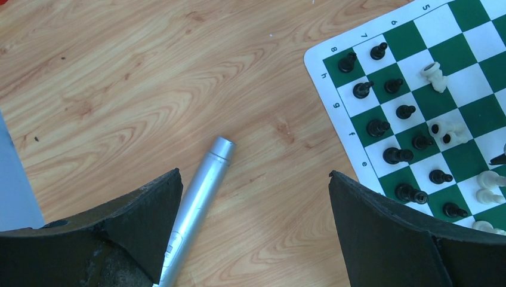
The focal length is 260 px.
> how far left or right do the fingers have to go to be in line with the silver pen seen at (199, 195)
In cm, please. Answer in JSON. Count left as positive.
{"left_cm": 6.1}
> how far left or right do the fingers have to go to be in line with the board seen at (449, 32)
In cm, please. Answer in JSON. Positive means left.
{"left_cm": -21.5}
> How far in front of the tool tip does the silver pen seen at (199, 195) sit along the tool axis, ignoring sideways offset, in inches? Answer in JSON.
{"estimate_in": 2.1}
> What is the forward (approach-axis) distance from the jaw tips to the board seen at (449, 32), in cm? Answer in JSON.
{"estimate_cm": 19.9}
